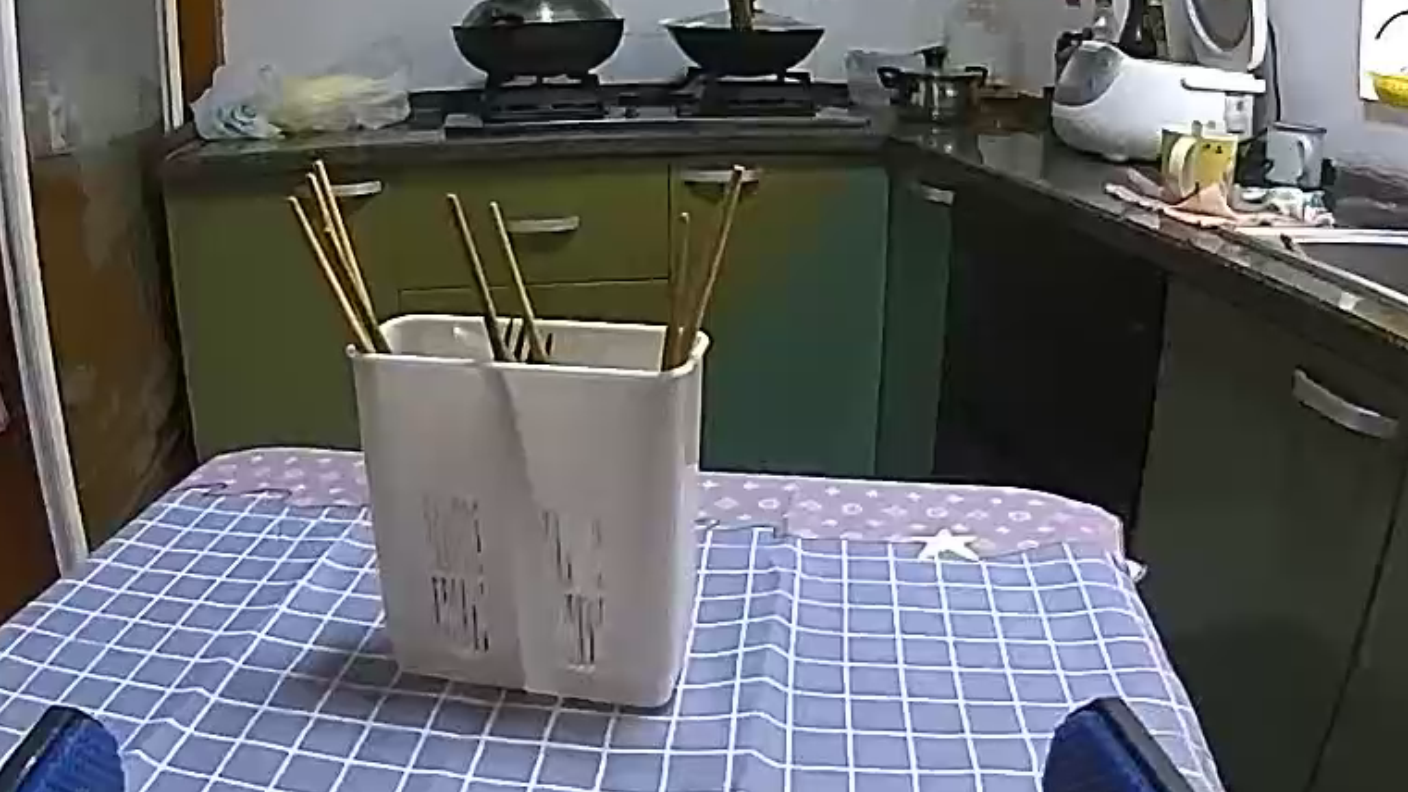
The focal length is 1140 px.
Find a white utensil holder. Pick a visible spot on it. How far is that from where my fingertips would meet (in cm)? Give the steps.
Where the fingertips would meet: pixel (580, 721), depth: about 12.9 cm
White utensil holder: pixel (533, 495), depth: about 47.0 cm
Ahead = object depth - fingertip depth = 47.0 - 12.9 = 34.1 cm
Right of the fingertips: about -1.7 cm
Down from the fingertips: about -0.1 cm
Total distance = sqrt(ahead^2 + right^2 + down^2) = sqrt(34.1^2 + (-1.7)^2 + (-0.1)^2) = 34.1 cm
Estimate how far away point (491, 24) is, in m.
2.007
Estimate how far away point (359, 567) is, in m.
0.631
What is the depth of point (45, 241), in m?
1.417
